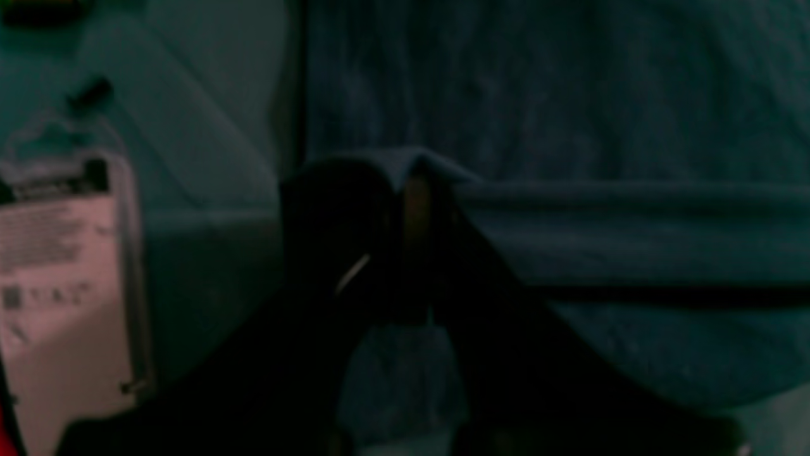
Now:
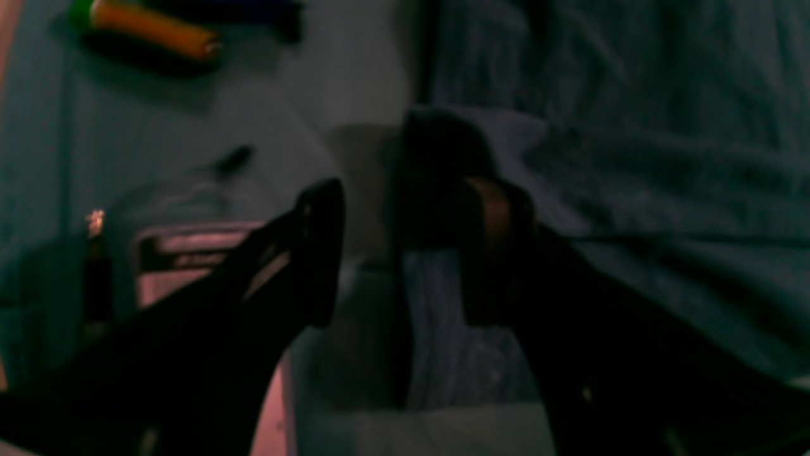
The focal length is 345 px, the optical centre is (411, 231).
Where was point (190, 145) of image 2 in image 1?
[49, 84]
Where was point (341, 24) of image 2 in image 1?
out of view
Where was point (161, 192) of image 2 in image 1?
[15, 131]
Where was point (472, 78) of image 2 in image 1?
[357, 8]
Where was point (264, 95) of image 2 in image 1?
[133, 33]
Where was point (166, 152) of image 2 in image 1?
[24, 92]
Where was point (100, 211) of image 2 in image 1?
out of view
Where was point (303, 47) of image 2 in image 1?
out of view
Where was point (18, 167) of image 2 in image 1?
out of view
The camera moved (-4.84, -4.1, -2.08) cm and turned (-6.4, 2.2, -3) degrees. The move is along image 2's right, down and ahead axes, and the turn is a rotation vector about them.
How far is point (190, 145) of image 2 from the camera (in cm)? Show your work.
Same point in image 1: (49, 84)
Lens distortion: too large to triangulate
Depth ≈ 13.1 cm
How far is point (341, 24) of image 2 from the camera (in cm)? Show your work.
Same point in image 1: out of view, so can't triangulate
Depth ≈ 14.3 cm
